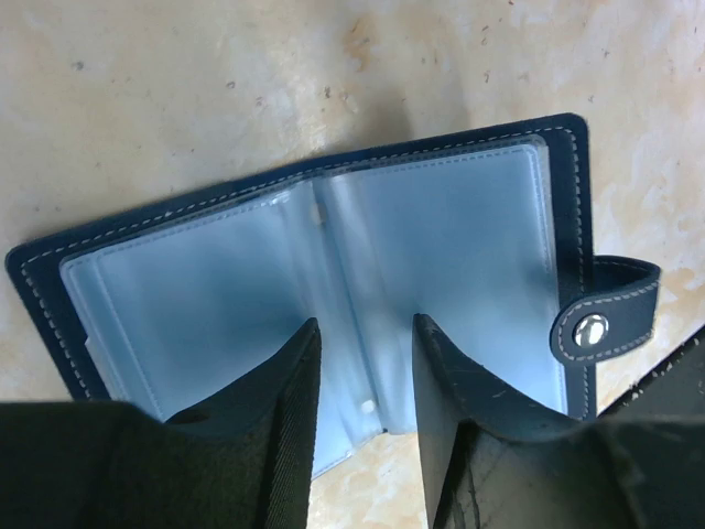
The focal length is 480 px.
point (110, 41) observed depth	11.7 cm
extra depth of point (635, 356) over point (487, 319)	10.8 cm
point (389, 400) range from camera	16.1 cm
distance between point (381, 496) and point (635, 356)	15.6 cm
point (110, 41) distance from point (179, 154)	3.0 cm
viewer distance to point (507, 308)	13.6 cm
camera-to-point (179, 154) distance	13.0 cm
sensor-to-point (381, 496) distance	19.1 cm
